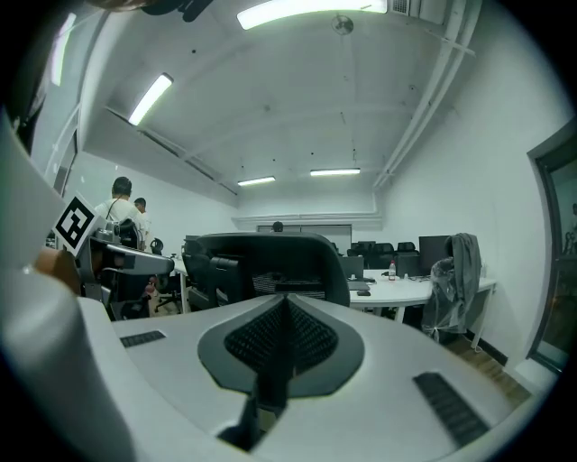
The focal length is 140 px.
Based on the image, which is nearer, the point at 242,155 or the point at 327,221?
the point at 242,155

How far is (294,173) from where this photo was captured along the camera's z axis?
4204 millimetres

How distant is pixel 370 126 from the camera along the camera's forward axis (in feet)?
6.95

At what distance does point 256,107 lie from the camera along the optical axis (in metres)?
1.95

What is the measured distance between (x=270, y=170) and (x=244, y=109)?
2.19 m

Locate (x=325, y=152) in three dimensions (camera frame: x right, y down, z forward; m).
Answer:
(0.884, -1.966, 3.130)

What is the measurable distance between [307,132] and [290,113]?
1.986ft

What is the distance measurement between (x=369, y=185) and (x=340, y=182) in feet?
3.11

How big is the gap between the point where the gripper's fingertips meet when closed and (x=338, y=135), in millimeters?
3375

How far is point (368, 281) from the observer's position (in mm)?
1262

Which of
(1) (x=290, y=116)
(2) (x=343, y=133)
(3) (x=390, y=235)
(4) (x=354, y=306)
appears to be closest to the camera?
(4) (x=354, y=306)

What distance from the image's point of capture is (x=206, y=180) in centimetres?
387.1

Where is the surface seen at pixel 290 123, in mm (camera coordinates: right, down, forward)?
(10, -2117, 2308)

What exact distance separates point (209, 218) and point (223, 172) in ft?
5.34

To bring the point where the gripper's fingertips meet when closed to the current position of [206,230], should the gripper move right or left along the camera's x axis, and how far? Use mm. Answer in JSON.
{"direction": "left", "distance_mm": 2601}

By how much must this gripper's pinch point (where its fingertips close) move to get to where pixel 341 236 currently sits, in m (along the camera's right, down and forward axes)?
(1.771, 0.207, 4.423)

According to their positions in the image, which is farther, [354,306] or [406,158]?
[406,158]

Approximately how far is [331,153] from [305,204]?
1.85m

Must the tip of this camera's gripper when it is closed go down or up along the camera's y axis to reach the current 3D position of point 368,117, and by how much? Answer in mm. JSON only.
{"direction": "up", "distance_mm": 2151}

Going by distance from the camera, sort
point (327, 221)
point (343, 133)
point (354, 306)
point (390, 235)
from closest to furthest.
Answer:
point (354, 306)
point (343, 133)
point (390, 235)
point (327, 221)

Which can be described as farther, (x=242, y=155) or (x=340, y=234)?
(x=340, y=234)

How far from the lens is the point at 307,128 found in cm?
243.4

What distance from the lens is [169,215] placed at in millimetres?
2728

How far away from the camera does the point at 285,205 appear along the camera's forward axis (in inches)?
187.09

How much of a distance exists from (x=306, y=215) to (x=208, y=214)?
3200 millimetres

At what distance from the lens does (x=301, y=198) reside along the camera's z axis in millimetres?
4585

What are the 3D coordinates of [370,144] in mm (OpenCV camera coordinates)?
(1872, -1983, 2620)
